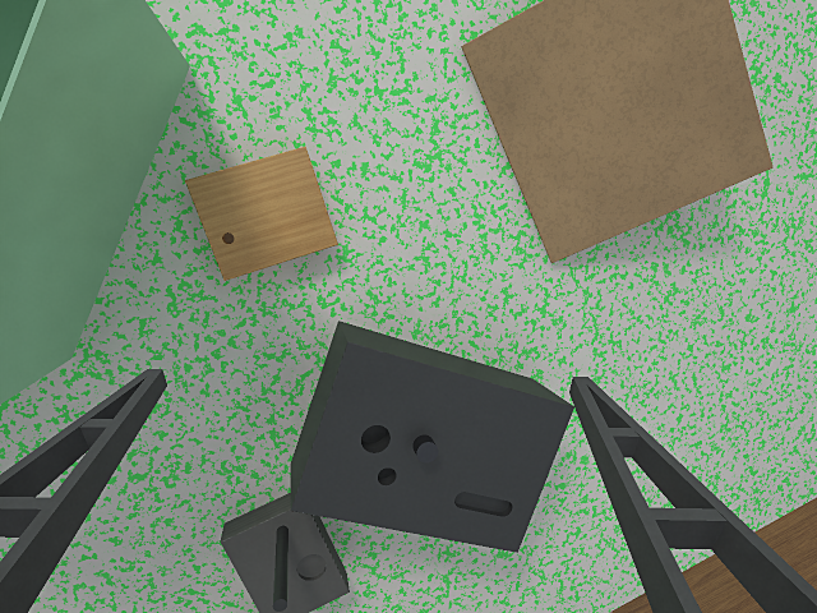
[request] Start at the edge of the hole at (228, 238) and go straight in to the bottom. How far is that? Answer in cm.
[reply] 0.7cm.
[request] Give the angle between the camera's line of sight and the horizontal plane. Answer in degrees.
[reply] 73 deg.
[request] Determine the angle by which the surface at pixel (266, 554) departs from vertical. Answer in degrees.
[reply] 90 deg.
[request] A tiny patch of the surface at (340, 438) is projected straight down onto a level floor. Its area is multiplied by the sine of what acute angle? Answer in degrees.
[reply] 90 deg.
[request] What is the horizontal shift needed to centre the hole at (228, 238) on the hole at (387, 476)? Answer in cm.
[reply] 16.0cm.
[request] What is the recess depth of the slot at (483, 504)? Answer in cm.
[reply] 0.5cm.
